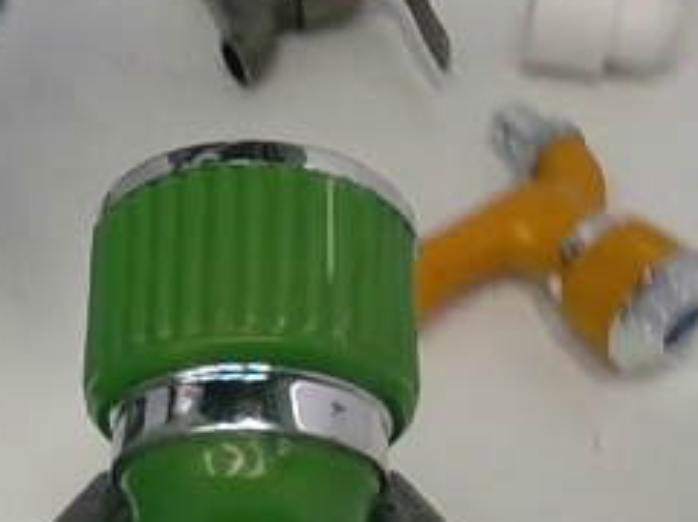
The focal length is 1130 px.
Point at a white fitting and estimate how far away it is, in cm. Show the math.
Position in the image: (598, 21)
Edge pixels: (528, 11), (682, 11)
Size in the image = 682 - 528 = 154 px
Physical size ≈ 5.5 cm
Depth = focal length · physical size / size in the image = 1130 · 5.5 / 154 = 40.4 cm
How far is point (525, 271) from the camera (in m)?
0.340
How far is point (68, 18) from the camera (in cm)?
43.1
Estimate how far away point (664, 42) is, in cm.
39.9
